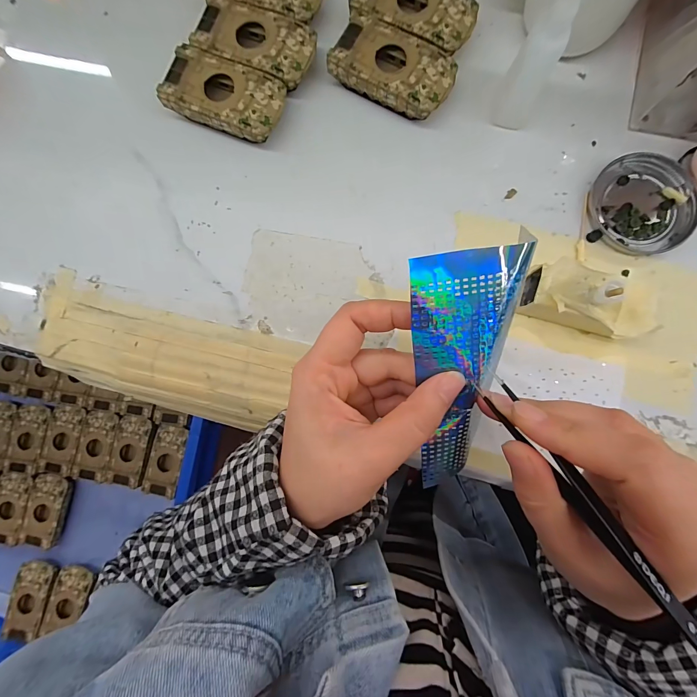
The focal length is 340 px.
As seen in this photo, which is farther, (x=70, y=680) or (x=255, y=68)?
(x=255, y=68)

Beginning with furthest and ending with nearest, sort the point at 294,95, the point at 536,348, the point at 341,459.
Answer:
the point at 294,95
the point at 536,348
the point at 341,459

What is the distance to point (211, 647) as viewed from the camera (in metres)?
0.145

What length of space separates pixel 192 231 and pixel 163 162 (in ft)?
0.227

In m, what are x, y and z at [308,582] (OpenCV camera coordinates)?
(-0.021, 0.124, 0.180)

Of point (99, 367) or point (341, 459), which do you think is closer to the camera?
point (341, 459)

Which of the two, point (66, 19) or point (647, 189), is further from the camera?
point (66, 19)

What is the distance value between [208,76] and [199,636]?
1.212ft

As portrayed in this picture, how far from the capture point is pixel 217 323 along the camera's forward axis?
0.900ft

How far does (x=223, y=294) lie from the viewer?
277 millimetres

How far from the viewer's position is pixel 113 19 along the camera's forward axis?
30.8 centimetres

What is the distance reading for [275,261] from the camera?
0.279m

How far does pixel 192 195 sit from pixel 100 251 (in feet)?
0.301

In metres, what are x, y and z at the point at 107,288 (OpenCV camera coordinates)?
(-0.201, -0.050, 0.283)

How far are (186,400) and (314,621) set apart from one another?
0.177 meters

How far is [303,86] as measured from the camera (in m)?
0.287

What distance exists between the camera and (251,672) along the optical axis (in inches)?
5.54

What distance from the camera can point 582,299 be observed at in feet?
0.757

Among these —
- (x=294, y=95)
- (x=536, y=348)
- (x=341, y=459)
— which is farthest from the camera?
(x=294, y=95)

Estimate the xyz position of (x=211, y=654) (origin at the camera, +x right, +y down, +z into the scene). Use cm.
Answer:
(-5.8, 12.9, 14.3)

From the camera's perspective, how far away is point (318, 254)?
0.278 metres

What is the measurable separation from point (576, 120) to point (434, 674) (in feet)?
1.285

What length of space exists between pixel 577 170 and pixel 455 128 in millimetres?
103
